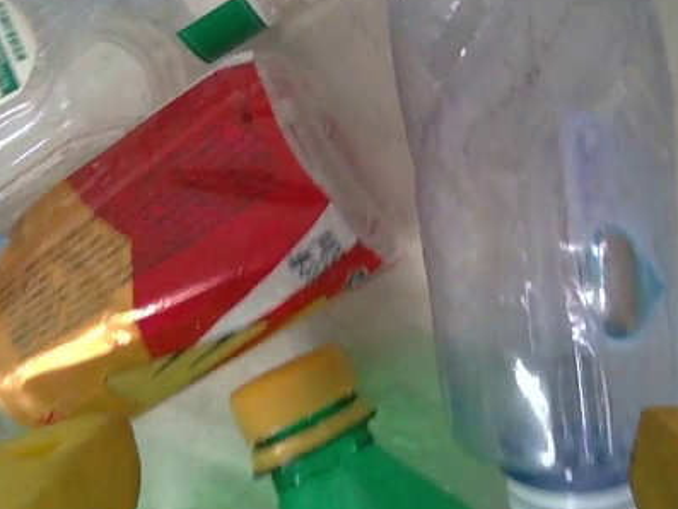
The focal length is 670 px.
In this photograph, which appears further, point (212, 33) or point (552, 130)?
point (212, 33)

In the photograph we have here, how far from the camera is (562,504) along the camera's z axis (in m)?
0.14

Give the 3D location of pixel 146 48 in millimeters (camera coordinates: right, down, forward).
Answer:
(-45, -48, 155)

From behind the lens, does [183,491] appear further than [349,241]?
Yes

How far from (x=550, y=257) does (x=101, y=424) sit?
0.09 metres

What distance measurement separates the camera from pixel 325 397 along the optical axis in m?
0.15

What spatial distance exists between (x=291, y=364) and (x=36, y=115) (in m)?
0.08

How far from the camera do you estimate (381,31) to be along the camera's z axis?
0.18m

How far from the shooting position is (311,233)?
133mm

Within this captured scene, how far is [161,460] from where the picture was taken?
0.21 meters

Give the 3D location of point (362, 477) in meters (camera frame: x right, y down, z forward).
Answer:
(0.006, 0.049, 0.154)

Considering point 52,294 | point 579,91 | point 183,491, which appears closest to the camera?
point 579,91

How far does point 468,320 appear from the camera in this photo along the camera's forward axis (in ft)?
0.47

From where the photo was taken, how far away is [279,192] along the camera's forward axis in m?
0.13

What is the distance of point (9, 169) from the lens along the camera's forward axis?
0.15 m

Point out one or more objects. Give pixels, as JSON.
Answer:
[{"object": "clear crumpled plastic bottle", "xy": [537, 210]}]

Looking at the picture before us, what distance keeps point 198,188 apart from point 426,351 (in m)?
0.08

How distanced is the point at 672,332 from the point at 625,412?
0.063ft
